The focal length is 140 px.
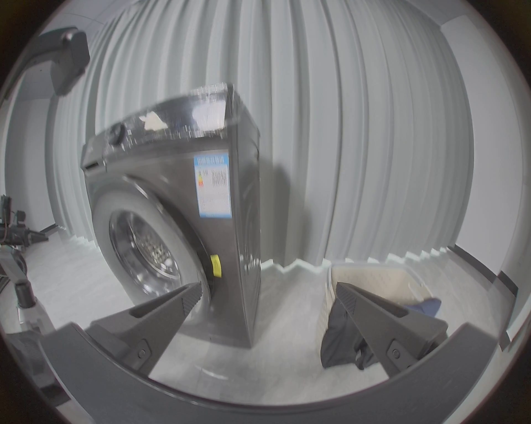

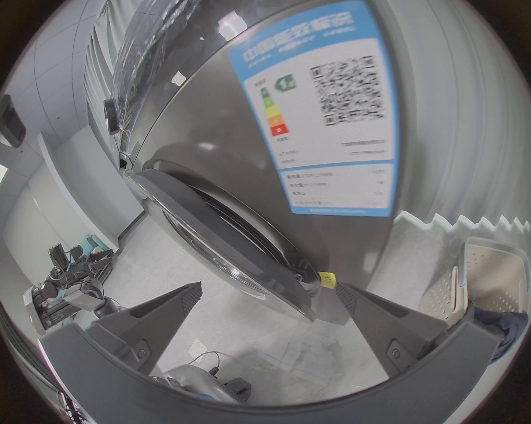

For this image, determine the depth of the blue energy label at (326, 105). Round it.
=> 5 centimetres
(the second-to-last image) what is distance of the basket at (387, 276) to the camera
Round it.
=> 46 centimetres
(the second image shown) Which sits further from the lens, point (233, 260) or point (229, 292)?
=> Point (229, 292)
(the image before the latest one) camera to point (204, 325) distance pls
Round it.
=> 40 centimetres
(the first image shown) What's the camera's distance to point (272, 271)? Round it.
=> 96 centimetres
